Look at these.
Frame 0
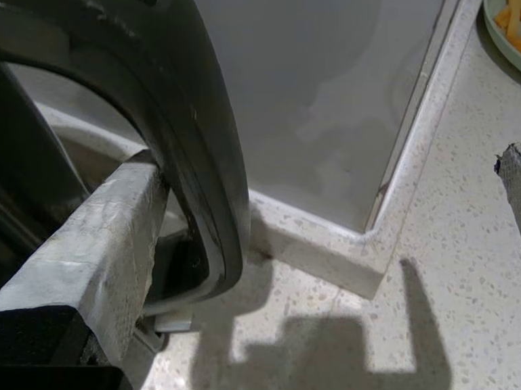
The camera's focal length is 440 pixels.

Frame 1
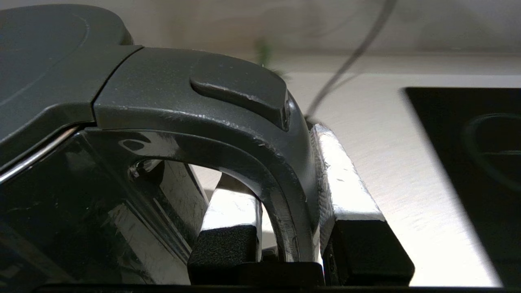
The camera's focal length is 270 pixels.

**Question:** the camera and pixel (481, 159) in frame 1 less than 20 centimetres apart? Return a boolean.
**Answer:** false

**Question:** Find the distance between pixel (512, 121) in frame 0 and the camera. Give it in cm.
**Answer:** 32.4 centimetres

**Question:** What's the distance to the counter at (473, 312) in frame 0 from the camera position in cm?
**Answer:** 24.9 centimetres

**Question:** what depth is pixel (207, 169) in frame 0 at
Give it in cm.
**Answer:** 10.3 centimetres

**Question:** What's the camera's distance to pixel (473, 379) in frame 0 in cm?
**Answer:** 23.0 centimetres

